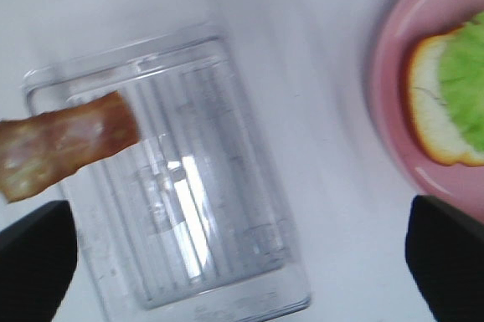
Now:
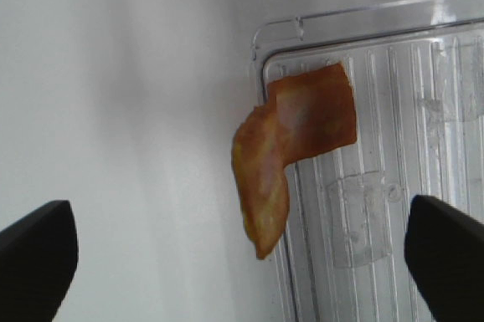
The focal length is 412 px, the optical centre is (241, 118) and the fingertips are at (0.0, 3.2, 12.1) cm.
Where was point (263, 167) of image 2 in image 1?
[11, 153]
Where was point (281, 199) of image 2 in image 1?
[40, 173]
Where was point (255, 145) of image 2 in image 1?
[0, 140]
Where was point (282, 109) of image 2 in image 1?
[78, 126]
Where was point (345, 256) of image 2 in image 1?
[153, 224]
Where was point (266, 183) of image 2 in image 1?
[16, 162]
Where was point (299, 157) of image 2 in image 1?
[100, 157]
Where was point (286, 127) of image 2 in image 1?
[85, 138]
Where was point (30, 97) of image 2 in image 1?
out of view
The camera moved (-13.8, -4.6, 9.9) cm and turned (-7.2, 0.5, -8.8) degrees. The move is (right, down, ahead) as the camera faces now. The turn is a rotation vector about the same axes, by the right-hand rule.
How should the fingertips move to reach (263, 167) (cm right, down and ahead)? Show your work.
Same point in image 1: (11, 153)
Lens distortion: small
With the camera's turn undone = (11, 153) rotated by (7.2, -0.5, 8.8) degrees = (7, 65)
Parallax in x = 7 − 263 = -256 px
Pixels from centre = 7 − 241 = -234 px
Depth = (focal length × move right − pixels from centre × move ahead) / parallax = (412 × (-13.8) − (-234) × 9.9) / (-256) = (-5685.6 − (-2316.6)) / (-256) = -3369 / (-256) = 13.2 cm
Right of the camera = (x − centre x) × depth / focal length = (263 − 241) × 13.2 / 412 = 0.7 cm
Down from the camera = (y − centre y) × depth / focal length = (167 − 118) × 13.2 / 412 = 1.6 cm
Offset = (right, down, depth) − fingertips = (0.7, 1.6, 13.2) − (0.0, 3.2, 12.1) = (0.7, -1.6, 1.1) cm
Would closing now pinch that exact spot? no
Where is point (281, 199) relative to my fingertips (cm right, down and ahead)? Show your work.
Same point in image 1: (40, 173)
Lens distortion: small
With the camera's turn undone = (40, 173) rotated by (7.2, -0.5, 8.8) degrees = (34, 90)
Parallax in x = 34 − 281 = -247 px
Pixels from centre = 34 − 241 = -207 px
Depth = (focal length × move right − pixels from centre × move ahead) / parallax = (412 × (-13.8) − (-207) × 9.9) / (-247) = (-5685.6 − (-2049.3)) / (-247) = -3636.3 / (-247) = 14.7 cm
Right of the camera = (x − centre x) × depth / focal length = (281 − 241) × 14.7 / 412 = 1.4 cm
Down from the camera = (y − centre y) × depth / focal length = (199 − 118) × 14.7 / 412 = 2.9 cm
Offset = (right, down, depth) − fingertips = (1.4, 2.9, 14.7) − (0.0, 3.2, 12.1) = (1.4, -0.3, 2.6) cm
Would closing now pinch that exact spot? no
